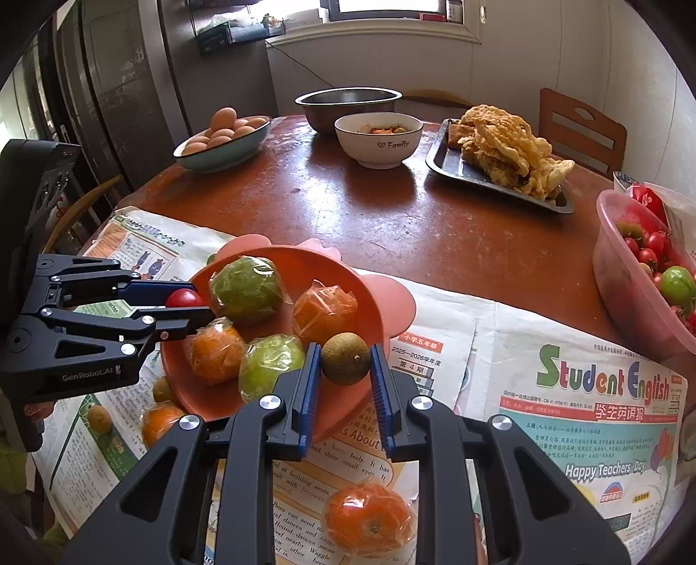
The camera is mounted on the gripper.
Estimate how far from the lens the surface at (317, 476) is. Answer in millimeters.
Estimated at 119 mm.
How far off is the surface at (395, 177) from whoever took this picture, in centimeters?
The surface at (395, 177) sits about 30.7 cm away.
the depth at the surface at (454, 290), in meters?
The camera is 0.193 m from the surface at (454, 290).
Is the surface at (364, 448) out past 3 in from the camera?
yes
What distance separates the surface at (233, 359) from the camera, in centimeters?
13.5 cm or so.
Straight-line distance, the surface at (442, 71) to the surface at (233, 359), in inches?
About 46.5 in apart.
